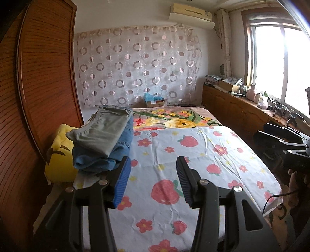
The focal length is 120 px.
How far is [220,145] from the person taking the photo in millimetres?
433

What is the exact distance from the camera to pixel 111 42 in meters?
1.523

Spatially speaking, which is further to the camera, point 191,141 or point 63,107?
point 63,107

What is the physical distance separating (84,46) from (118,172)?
2.321 meters

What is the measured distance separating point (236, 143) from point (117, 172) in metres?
0.531

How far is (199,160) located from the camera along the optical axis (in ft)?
1.213

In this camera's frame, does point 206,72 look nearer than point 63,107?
No

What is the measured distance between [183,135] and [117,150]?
0.298 meters

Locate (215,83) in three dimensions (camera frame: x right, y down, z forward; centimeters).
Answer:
(111.2, -82.1, 183.2)

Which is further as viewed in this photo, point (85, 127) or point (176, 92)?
point (176, 92)

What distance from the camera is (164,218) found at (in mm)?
209

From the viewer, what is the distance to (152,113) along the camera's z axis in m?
1.397

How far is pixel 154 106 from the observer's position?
1.967 m

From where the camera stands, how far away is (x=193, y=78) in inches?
79.87

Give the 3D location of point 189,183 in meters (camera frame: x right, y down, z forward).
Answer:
(0.026, 0.039, 0.076)

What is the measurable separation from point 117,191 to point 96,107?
2.293m

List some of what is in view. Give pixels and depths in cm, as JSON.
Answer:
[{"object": "strawberry sheet", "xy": [193, 155], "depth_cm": 39.3}]

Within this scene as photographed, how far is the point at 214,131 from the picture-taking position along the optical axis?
530 millimetres
